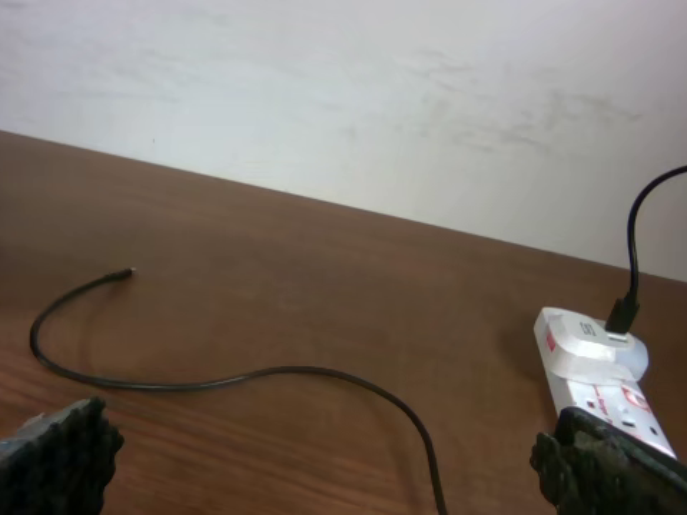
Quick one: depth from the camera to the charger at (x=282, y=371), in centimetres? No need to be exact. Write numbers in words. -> thirty-four centimetres
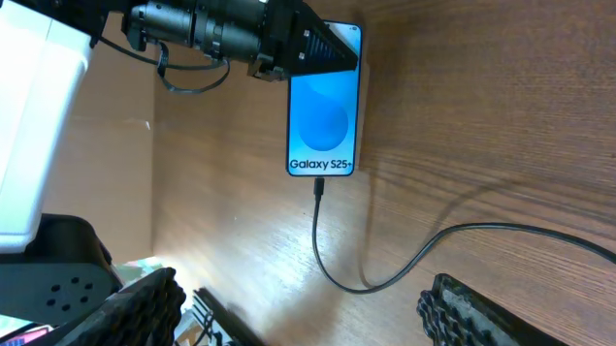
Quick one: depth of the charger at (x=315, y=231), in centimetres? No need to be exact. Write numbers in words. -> forty centimetres
